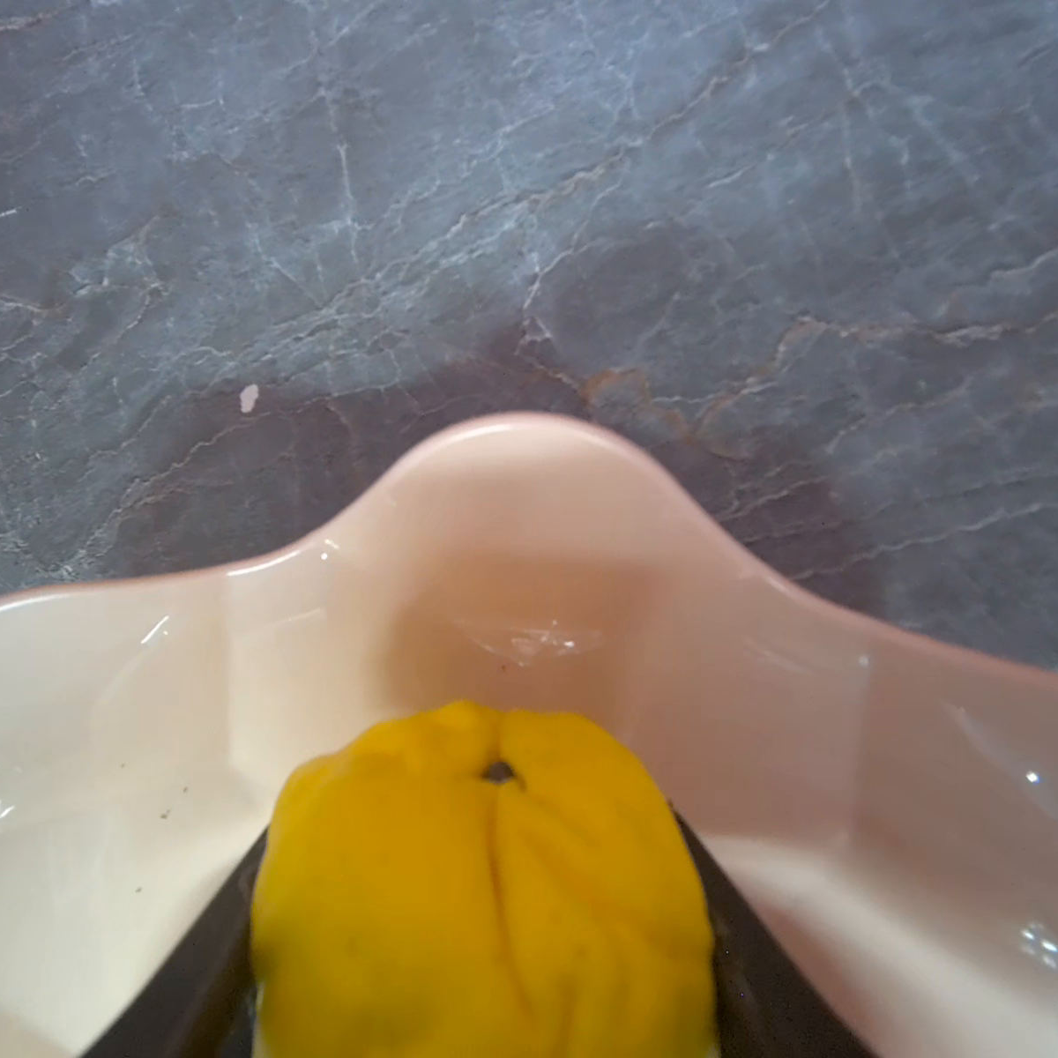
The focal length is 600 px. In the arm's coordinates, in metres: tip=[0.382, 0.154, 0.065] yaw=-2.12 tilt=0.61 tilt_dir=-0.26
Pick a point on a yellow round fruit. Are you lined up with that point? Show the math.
Yellow round fruit: pixel (489, 915)
Where the gripper would land if it went straight down: (458, 854)
Error right in the picture ≈ 0.010 m
Error up in the picture ≈ 0.007 m (measured in the arm's xy plane; from this camera angle, the point appears below the landing spot)
Picture right, in the arm's axes = (cos(yaw), sin(yaw)) = (cos(-2.12), sin(-2.12)) = (-0.522, -0.853)
Picture up, in the arm's axes = (-sin(yaw), cos(yaw)) = (0.853, -0.522)
Move = error right × picture right + error up × picture up = 0.010 × (-0.522, -0.853) + 0.007 × (0.853, -0.522) = (0.001, -0.012) m
Target = tip + move = (0.382, 0.154) + (0.001, -0.012) = (0.383, 0.142) m
Distance to move = √(0.001² + (-0.012)²) = 0.012 m
Lined up (within 0.02 m)? 0.012 < 0.02, so yes
